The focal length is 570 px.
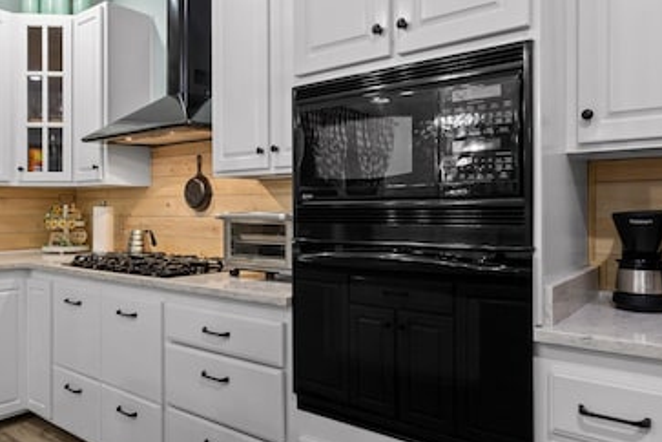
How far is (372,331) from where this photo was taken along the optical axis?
1731 millimetres

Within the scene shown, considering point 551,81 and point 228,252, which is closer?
point 551,81

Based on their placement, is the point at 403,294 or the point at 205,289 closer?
the point at 403,294

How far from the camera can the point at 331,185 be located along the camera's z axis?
6.08 feet

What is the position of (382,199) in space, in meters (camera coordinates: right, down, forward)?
(0.15, -0.06, 1.74)

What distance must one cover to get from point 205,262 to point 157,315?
503 mm

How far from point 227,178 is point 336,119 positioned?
1.00 m

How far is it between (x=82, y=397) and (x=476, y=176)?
2186 millimetres

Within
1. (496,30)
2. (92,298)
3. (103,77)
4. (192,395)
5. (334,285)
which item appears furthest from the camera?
(103,77)

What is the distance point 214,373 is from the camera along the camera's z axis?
211cm

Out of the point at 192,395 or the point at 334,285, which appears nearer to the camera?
the point at 334,285

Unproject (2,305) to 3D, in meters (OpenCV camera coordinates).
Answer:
(-1.76, 0.45, 2.93)

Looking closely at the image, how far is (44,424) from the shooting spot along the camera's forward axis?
3.04m

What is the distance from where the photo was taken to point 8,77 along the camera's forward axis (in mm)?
3271

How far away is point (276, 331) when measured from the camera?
1951 mm

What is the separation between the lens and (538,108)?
58.7 inches

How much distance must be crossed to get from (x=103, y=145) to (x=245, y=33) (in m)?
1.33

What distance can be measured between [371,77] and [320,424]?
3.61 ft

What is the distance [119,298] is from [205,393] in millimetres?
662

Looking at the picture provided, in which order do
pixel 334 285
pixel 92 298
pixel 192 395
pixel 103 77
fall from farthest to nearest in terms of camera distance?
1. pixel 103 77
2. pixel 92 298
3. pixel 192 395
4. pixel 334 285

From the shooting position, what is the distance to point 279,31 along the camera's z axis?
224 cm

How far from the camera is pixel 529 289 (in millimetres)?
1481

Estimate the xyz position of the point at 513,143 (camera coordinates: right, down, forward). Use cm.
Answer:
(46, -20, 150)
